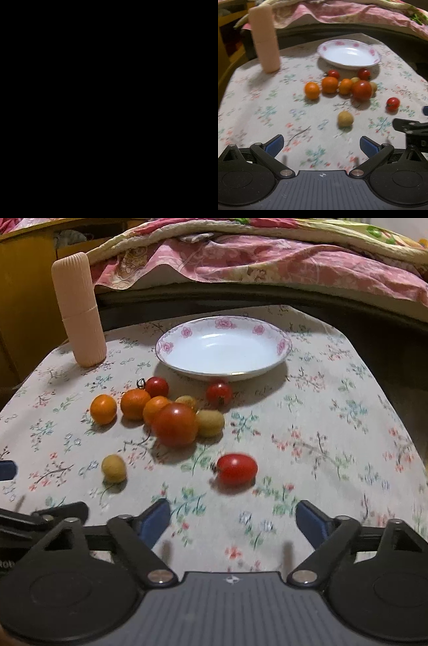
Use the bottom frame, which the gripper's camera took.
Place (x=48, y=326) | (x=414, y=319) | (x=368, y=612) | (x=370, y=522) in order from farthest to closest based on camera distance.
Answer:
1. (x=48, y=326)
2. (x=414, y=319)
3. (x=370, y=522)
4. (x=368, y=612)

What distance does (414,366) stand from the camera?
422 mm

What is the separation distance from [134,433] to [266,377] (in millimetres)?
177

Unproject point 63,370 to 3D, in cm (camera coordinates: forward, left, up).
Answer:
(35.8, 26.2, 10.9)

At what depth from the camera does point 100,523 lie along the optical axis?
0.19 m

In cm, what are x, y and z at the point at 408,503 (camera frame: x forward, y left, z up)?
(16.9, -18.2, -6.5)

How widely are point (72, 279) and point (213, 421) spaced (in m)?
0.29

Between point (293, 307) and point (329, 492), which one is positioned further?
point (293, 307)

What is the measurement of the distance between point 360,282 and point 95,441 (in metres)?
0.49

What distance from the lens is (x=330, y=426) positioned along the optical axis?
0.803ft

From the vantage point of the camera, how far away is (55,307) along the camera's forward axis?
71.1 cm

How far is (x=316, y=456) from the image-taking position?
0.22 meters

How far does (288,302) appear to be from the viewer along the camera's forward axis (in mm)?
393

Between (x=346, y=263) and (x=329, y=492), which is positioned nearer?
(x=329, y=492)

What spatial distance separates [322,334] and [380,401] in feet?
0.60

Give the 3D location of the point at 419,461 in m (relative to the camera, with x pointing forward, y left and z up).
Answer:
(0.192, -0.217, -0.028)

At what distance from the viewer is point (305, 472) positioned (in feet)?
0.69

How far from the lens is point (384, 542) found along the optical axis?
6.0cm

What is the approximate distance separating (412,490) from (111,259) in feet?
1.94

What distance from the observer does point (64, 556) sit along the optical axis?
55 mm

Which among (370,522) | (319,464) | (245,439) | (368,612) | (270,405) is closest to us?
(368,612)

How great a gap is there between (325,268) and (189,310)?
260mm
